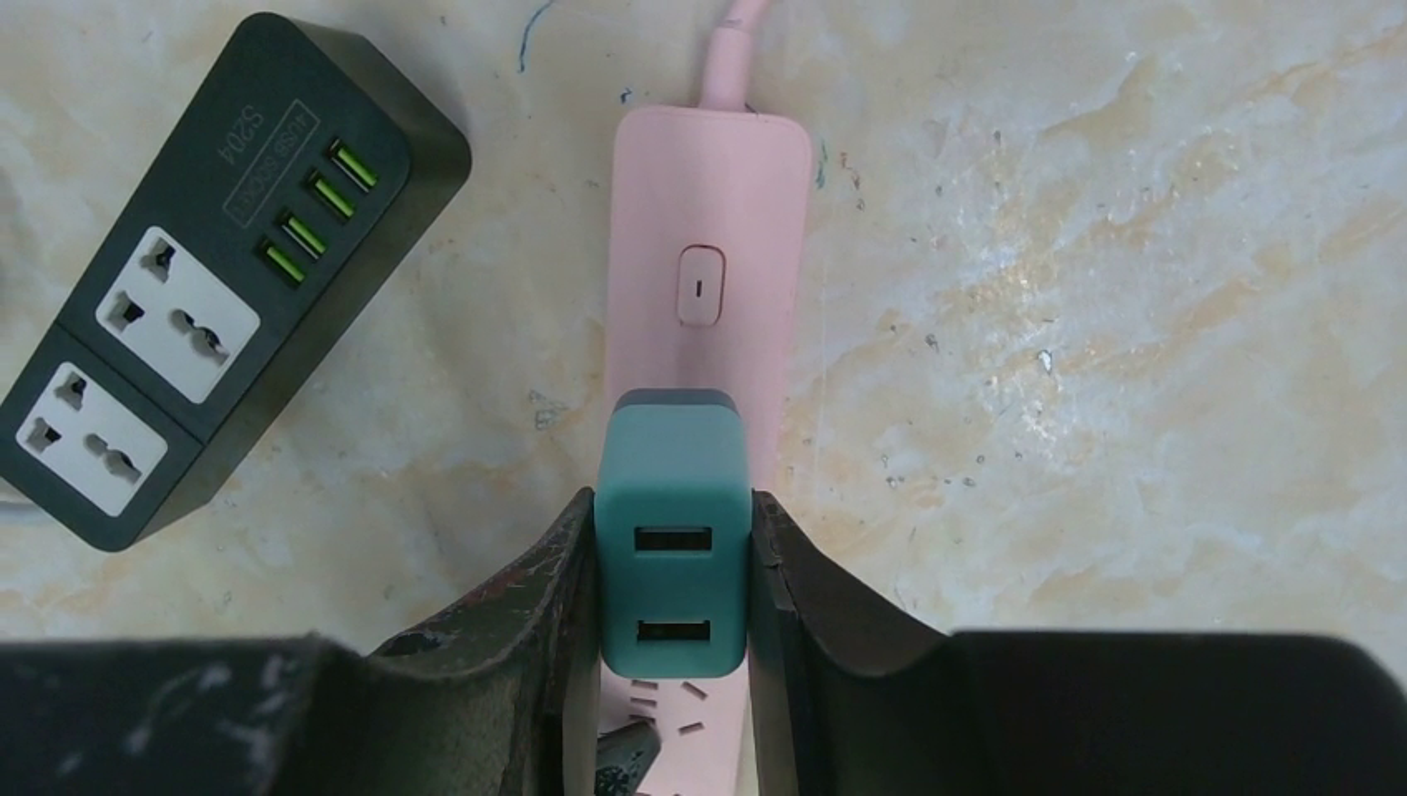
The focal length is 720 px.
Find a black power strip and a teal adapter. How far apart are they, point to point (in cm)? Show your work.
Black power strip: pixel (309, 169), depth ≈ 16.3 cm
Teal adapter: pixel (671, 485), depth ≈ 11.7 cm
Gap in the image plane ≈ 10.8 cm
Depth gap = 16.3 - 11.7 = 4.6 cm
Straight-line distance = √(gap in the image plane² + depth gap²) = √(10.8² + 4.6²) = 11.7 cm
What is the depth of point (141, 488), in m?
0.197
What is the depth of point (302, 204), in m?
0.166
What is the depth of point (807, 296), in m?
0.191
